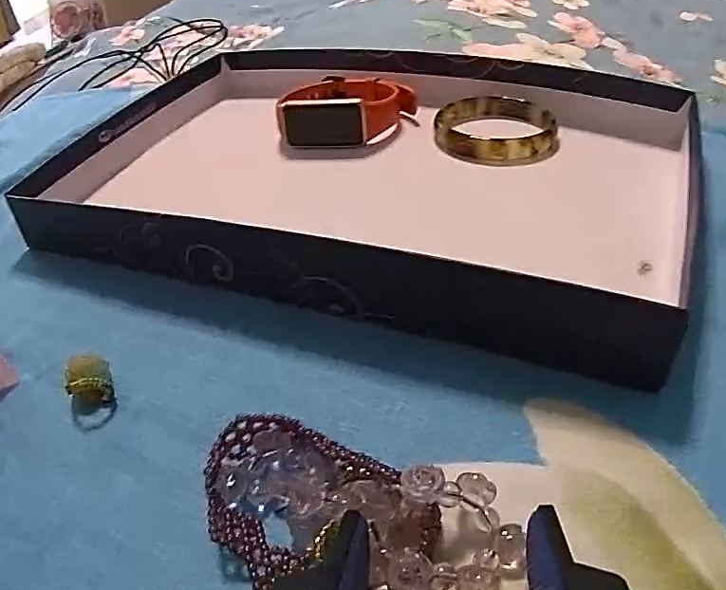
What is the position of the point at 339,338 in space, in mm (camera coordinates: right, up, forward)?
(-8, -14, 185)

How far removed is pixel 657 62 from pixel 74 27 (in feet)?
8.04

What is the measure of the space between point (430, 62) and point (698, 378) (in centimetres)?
23.4

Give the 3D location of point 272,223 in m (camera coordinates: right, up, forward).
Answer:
(-0.038, 0.031, 0.243)

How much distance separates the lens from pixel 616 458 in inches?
5.38

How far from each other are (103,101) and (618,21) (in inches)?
28.31

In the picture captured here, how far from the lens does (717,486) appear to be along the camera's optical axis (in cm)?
12.4

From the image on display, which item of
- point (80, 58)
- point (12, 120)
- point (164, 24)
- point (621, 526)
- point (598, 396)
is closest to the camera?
point (621, 526)

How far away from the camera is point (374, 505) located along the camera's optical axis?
12.6 cm

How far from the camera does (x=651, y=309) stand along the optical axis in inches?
5.30

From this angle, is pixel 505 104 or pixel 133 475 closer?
pixel 133 475

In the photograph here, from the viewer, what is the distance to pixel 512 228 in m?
0.22

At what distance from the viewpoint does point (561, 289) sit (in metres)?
0.14

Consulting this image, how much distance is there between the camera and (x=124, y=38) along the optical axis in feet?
3.40

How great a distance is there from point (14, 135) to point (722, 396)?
1.752 ft

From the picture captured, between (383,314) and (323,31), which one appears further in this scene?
(323,31)

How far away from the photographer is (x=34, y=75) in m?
1.97

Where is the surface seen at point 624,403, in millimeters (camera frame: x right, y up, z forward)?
(73, -29, 150)

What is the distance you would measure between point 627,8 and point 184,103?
0.81 meters

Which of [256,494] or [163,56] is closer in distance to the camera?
[256,494]

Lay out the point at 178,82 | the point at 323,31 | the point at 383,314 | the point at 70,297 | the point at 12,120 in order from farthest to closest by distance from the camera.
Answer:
the point at 323,31, the point at 12,120, the point at 178,82, the point at 70,297, the point at 383,314

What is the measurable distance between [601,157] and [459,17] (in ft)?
1.43

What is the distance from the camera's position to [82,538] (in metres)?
0.14
